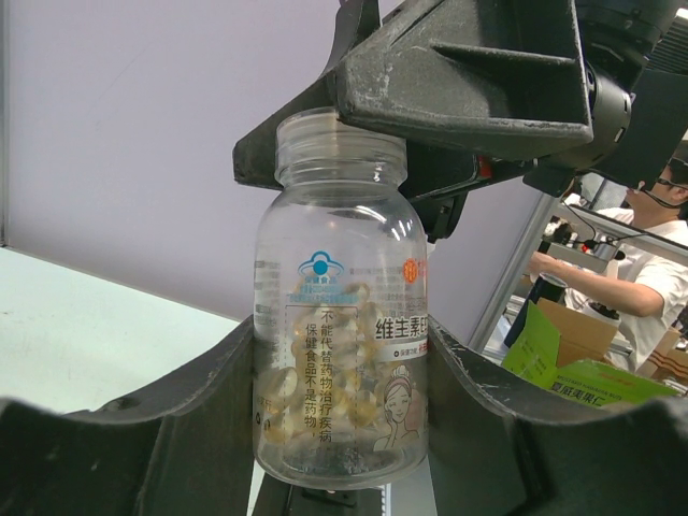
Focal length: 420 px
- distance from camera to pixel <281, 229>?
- 4.5 inches
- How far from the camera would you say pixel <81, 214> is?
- 33.9 inches
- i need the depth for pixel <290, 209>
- 4.6 inches
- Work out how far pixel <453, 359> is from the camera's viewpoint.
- 4.0 inches
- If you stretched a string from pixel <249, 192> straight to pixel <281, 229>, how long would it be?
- 28.8 inches
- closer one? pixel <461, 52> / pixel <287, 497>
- pixel <461, 52>
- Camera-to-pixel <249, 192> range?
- 32.1 inches
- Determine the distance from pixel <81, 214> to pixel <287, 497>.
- 27.7 inches
